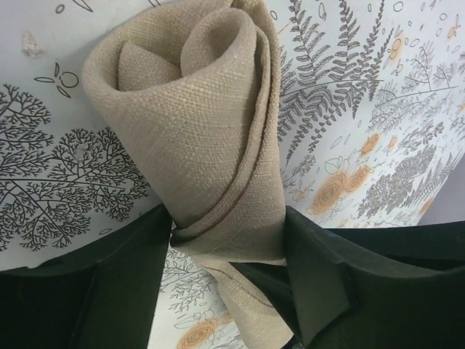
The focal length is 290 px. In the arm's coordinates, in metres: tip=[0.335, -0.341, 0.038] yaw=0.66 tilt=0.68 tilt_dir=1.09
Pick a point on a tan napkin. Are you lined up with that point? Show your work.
Tan napkin: pixel (183, 81)
Going straight down, the gripper lands at: (224, 211)
Error right in the image ≈ -0.025 m
Error up in the image ≈ 0.075 m
Image right, in the arm's axes = (cos(yaw), sin(yaw)) = (cos(0.66), sin(0.66)) = (0.790, 0.613)
Image up, in the arm's axes = (-sin(yaw), cos(yaw)) = (-0.613, 0.790)
Move = error right × image right + error up × image up = -0.025 × (0.790, 0.613) + 0.075 × (-0.613, 0.790) = (-0.066, 0.044) m
New position = tip + move = (0.335, -0.341) + (-0.066, 0.044) = (0.269, -0.297) m
Length of the move = √((-0.066)² + 0.044²) = 0.079 m
Lined up (within 0.02 m)? 0.079 ≥ 0.02, so no
